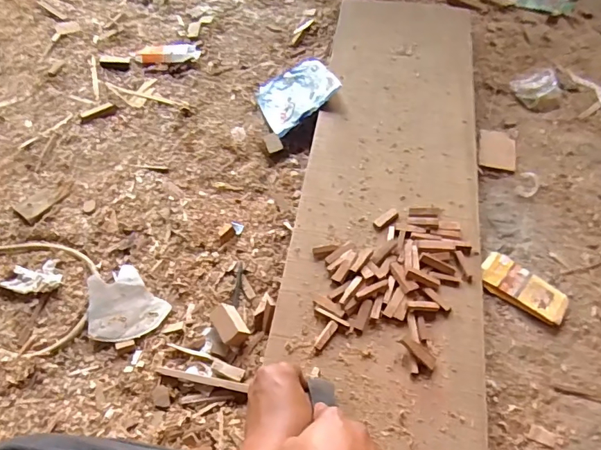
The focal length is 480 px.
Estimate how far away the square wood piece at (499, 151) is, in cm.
86.8
